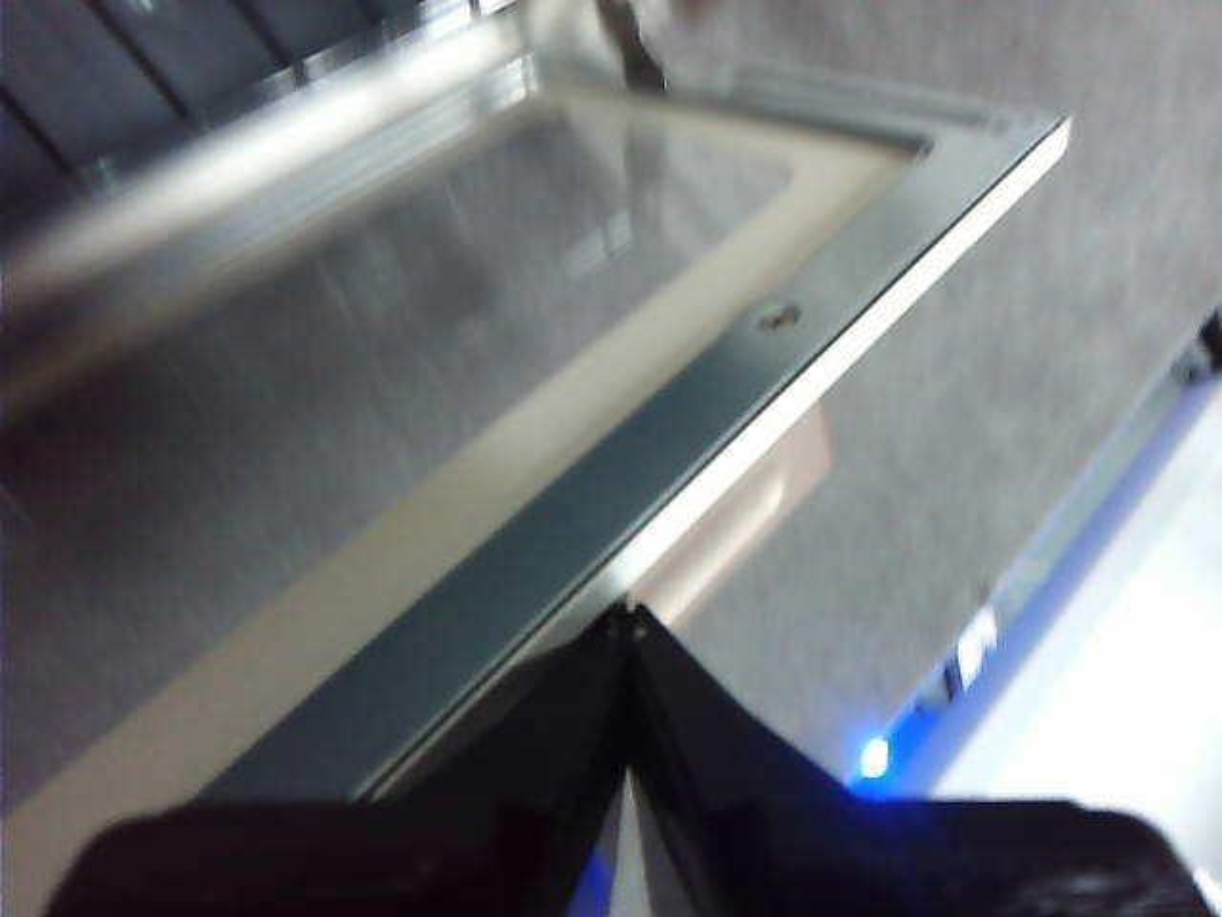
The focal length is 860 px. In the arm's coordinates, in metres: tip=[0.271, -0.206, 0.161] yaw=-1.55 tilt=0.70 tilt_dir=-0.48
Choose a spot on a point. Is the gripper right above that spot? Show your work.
Point: pixel (627, 619)
Where the gripper would land: (437, 672)
Offset right in the image ≈ -0.002 m
Offset up in the image ≈ 0.006 m
Image right, in the arm's axes = (cos(yaw), sin(yaw)) = (cos(-1.55), sin(-1.55)) = (0.021, -1.000)
Image up, in the arm's axes = (-sin(yaw), cos(yaw)) = (1.000, 0.021)
Move = offset right × image right + offset up × image up = -0.002 × (0.021, -1.000) + 0.006 × (1.000, 0.021) = (0.006, 0.002) m
New position = tip + move = (0.271, -0.206) + (0.006, 0.002) = (0.277, -0.204) m
Distance to move = √(0.006² + 0.002²) = 0.006 m
Lined up (within 0.02 m)? 0.006 < 0.02, so yes
